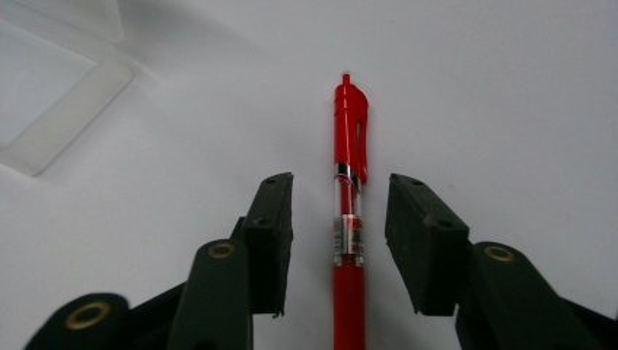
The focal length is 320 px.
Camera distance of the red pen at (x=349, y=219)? about 0.123 m
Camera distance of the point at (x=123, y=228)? about 0.134 m
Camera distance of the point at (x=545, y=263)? about 0.124 m
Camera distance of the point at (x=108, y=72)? about 0.172 m
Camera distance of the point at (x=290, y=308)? about 0.119 m
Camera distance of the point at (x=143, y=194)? about 0.140 m
